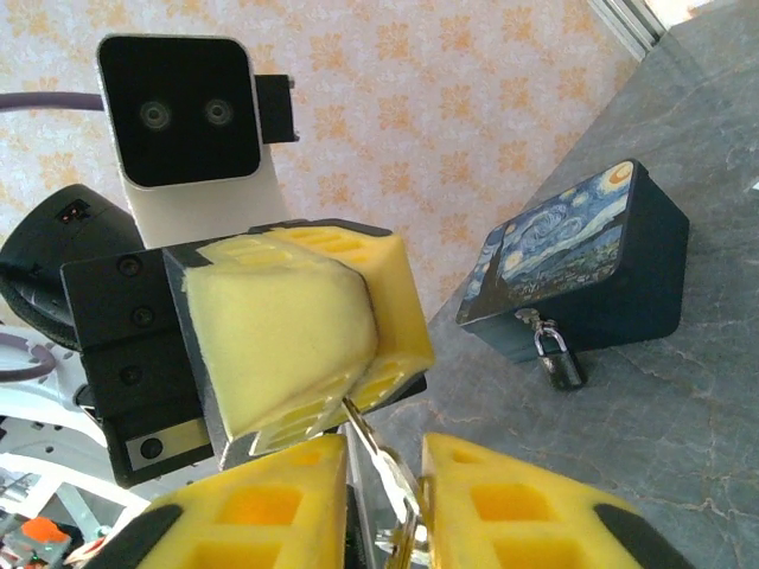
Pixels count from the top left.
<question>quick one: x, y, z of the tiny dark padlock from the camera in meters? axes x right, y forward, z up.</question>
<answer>(0.143, 0.371, -0.070)</answer>
